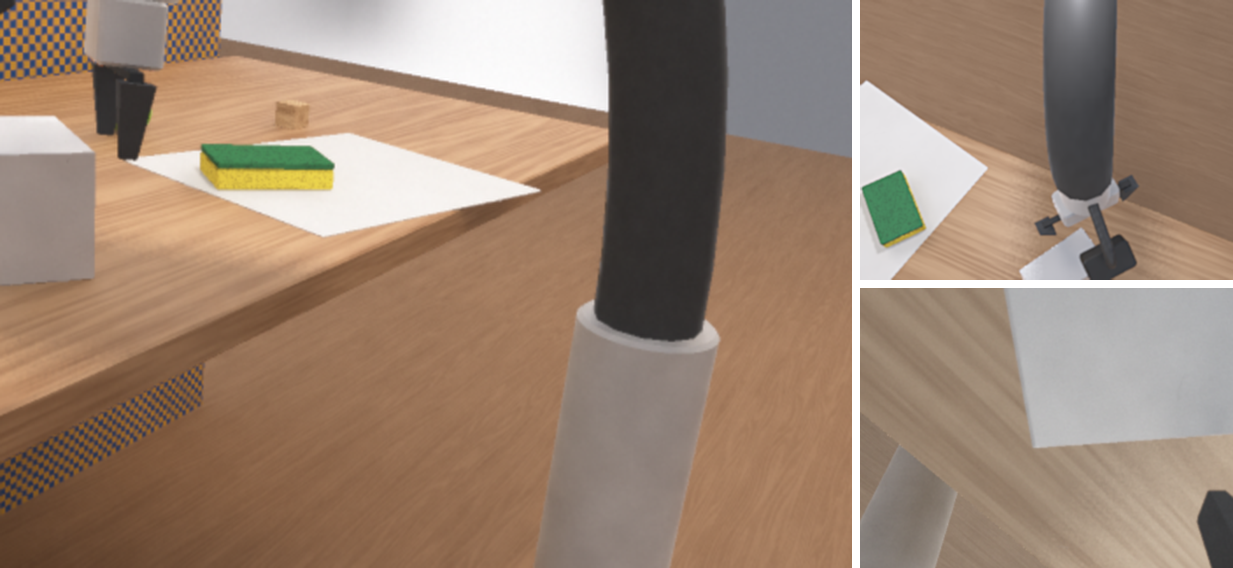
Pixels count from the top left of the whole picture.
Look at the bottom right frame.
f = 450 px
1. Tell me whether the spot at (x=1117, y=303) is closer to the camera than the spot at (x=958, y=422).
Yes.
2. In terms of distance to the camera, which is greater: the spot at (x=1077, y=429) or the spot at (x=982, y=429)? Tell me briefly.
The spot at (x=982, y=429) is further.
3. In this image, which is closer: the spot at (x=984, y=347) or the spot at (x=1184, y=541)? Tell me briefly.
The spot at (x=984, y=347), I think.
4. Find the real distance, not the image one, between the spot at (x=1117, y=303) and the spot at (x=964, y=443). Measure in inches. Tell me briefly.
~5.4 inches
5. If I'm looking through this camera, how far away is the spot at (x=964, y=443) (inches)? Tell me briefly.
Maybe 7.9 inches.
